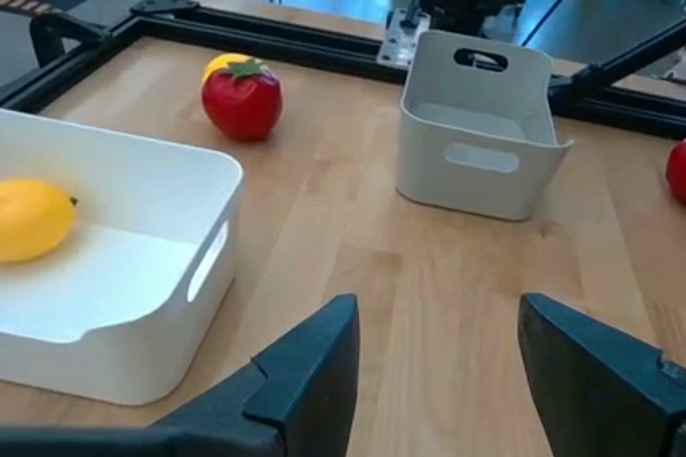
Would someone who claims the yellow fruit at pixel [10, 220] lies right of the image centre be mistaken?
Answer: yes
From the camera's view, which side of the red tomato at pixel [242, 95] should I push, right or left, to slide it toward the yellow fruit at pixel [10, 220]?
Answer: right
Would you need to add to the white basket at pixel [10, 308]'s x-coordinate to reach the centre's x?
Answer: yes
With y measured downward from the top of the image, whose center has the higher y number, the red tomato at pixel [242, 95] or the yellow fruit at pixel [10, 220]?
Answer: the yellow fruit
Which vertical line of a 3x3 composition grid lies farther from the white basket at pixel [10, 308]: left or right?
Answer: right
